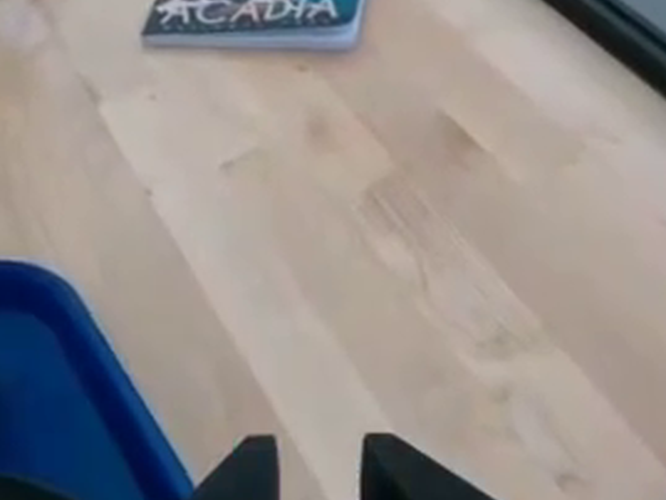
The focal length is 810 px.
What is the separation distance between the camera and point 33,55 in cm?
57.2

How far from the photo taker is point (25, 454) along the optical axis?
1.238 feet

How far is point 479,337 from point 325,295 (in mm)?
82

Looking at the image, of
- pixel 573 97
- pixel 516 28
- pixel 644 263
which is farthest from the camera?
pixel 516 28

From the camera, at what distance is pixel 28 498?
0.336 meters

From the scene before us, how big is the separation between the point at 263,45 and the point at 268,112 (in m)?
0.064

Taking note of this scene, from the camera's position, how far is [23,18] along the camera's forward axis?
0.600 meters

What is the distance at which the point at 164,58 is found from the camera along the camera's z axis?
1.837 feet

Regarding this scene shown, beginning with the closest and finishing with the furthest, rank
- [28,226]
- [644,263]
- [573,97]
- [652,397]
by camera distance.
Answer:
[652,397] → [644,263] → [28,226] → [573,97]

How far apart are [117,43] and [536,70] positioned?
0.928 feet

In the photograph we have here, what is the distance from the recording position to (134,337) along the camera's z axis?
420 mm

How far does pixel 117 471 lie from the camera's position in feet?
1.216

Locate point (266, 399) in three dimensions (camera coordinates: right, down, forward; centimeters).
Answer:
(-3.4, 7.4, 39.5)

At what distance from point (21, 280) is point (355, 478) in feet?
0.685

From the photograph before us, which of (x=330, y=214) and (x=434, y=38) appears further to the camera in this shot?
(x=434, y=38)

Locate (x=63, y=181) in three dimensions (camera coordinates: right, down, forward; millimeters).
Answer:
(-169, -43, 493)

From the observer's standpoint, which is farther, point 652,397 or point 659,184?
point 659,184

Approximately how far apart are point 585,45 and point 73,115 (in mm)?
330

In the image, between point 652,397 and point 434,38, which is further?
point 434,38

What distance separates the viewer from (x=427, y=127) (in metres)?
0.503

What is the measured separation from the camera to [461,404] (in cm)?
39.0

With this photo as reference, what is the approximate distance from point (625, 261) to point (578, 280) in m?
0.028

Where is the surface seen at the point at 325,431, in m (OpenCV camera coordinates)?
(-0.004, 0.087, 0.383)
